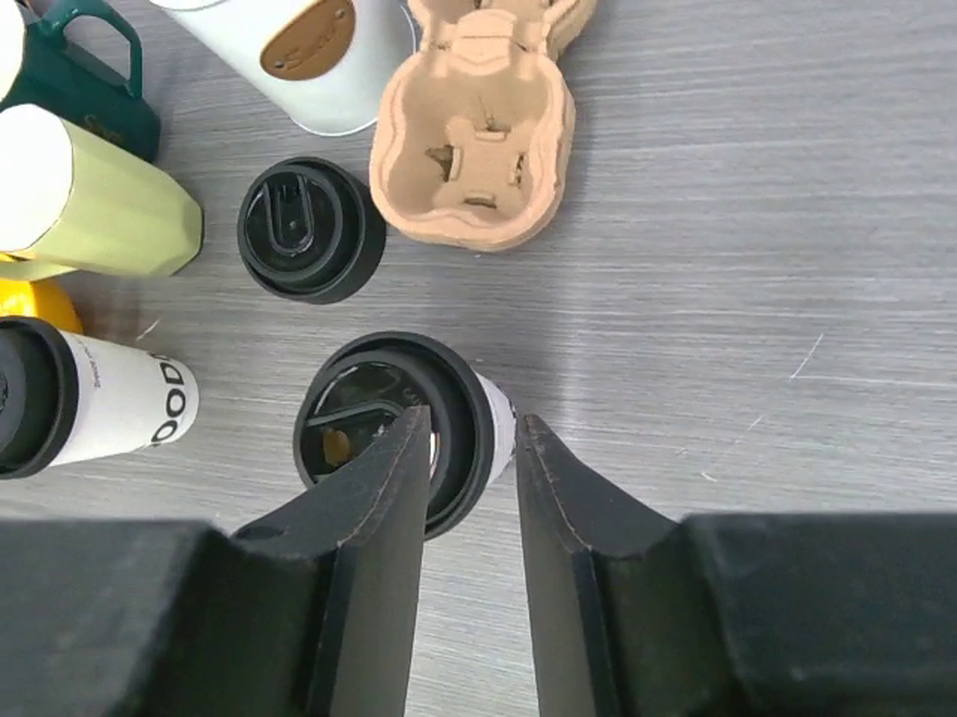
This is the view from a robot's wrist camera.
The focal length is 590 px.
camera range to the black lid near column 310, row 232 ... 35 cm
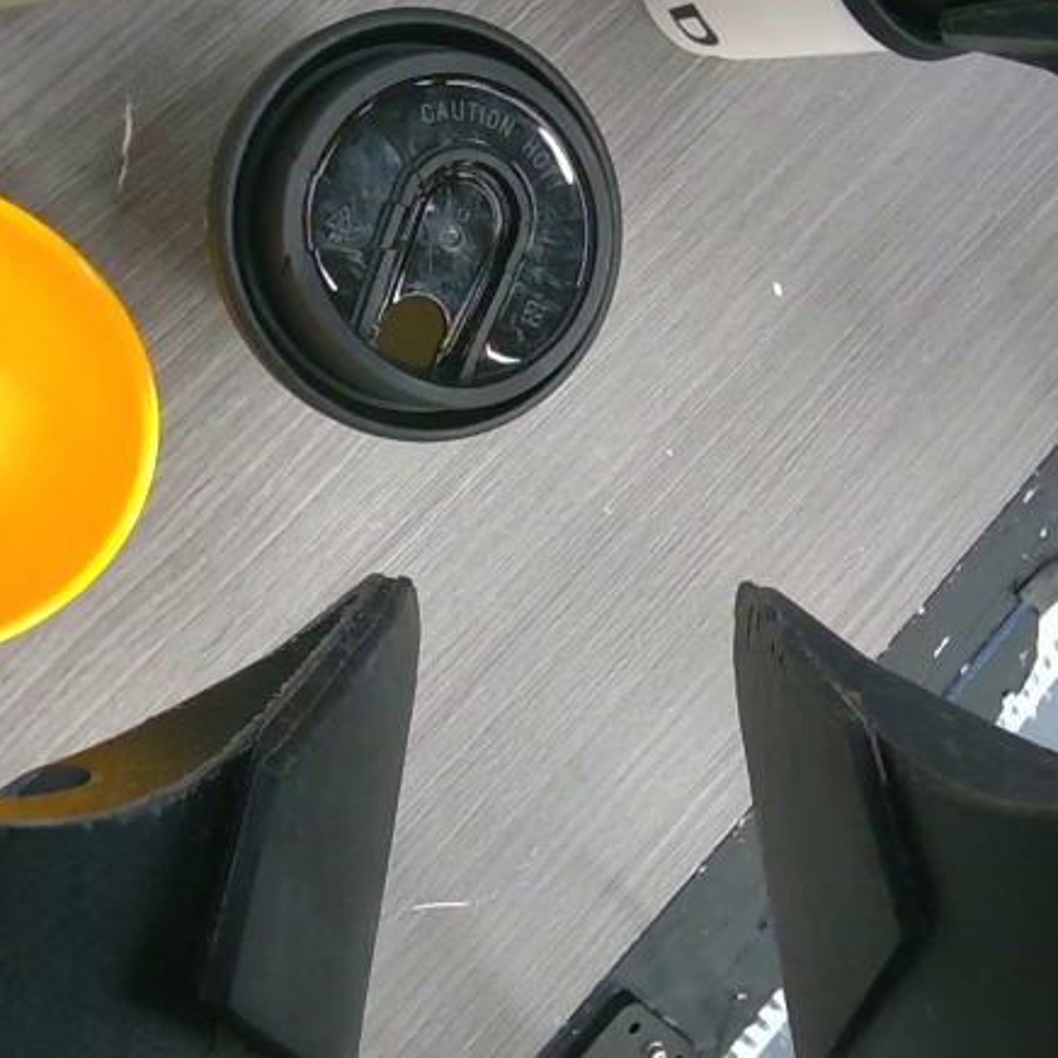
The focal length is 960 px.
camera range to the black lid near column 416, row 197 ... 19 cm
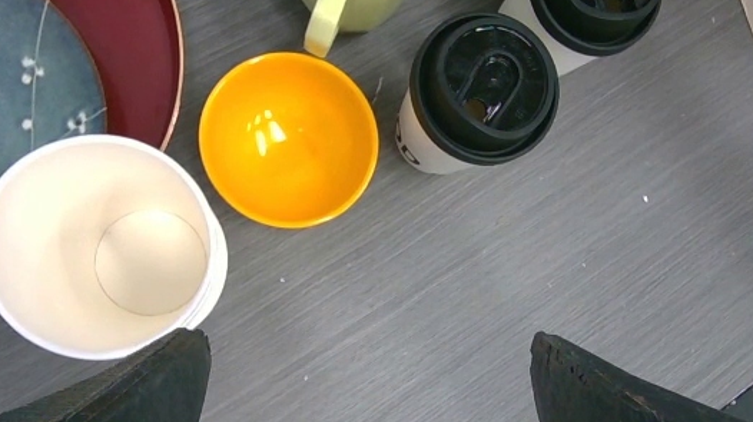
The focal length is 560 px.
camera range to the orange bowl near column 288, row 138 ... 39 cm
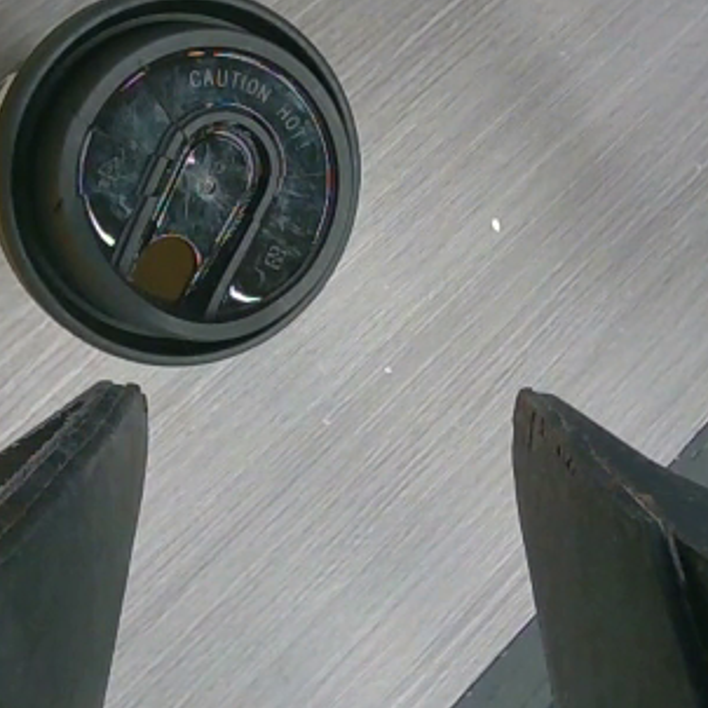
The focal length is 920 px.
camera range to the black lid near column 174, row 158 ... 20 cm
